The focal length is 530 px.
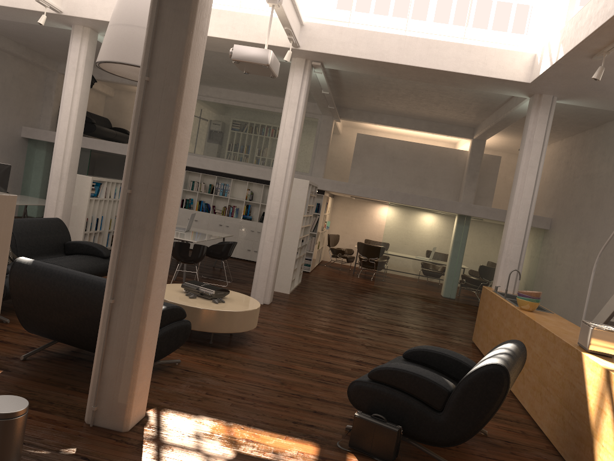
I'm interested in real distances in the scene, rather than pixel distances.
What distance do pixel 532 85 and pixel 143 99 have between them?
7660 mm

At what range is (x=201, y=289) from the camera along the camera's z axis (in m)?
7.84

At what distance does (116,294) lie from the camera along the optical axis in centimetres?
455

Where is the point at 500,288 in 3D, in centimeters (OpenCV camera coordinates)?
(376, 112, 1032)

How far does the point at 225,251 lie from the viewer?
12.0 metres

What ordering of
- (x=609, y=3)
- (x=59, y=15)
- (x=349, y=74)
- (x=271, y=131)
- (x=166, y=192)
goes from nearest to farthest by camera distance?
(x=166, y=192)
(x=609, y=3)
(x=59, y=15)
(x=349, y=74)
(x=271, y=131)

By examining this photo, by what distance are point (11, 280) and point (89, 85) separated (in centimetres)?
722

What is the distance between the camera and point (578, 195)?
13.7 metres

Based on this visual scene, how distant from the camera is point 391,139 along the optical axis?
56.7ft

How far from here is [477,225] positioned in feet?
52.6

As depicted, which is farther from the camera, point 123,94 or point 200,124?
point 123,94

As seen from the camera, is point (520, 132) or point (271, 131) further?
point (271, 131)

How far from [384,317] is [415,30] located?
19.8 ft

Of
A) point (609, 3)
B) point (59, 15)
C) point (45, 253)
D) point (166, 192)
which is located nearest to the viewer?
point (166, 192)

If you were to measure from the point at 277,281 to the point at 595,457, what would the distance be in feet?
27.3

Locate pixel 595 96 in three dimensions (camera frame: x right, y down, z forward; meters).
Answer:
(5.19, -2.41, 9.58)

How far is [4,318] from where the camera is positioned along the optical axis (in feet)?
22.6

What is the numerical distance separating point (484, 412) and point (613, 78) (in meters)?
6.40

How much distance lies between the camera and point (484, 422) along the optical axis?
4.74m

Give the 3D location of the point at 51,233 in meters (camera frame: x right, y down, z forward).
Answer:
(-4.45, 0.06, 9.28)

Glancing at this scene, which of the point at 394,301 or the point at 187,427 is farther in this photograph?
the point at 394,301

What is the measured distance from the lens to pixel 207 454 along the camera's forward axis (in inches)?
177

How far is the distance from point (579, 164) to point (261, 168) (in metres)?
8.89
